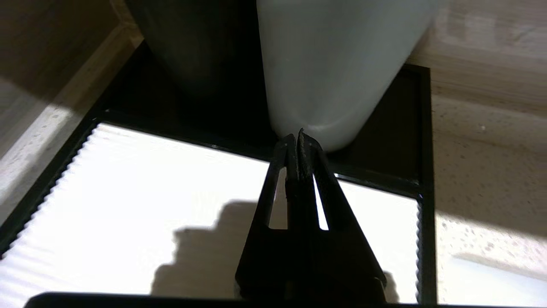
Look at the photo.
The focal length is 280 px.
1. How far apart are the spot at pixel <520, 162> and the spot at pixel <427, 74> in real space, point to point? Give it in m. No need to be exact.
It comes to 0.11 m.
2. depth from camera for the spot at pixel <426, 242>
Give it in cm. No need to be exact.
The camera is 21 cm from the spot at pixel <426, 242>.
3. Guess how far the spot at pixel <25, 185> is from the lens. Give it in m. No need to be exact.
The spot at pixel <25, 185> sits about 0.21 m away.
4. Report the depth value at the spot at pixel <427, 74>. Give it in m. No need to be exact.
It's 0.26 m away.
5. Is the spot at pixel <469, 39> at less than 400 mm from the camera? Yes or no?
Yes.
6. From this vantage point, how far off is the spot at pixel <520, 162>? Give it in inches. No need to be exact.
Estimated at 9 in.
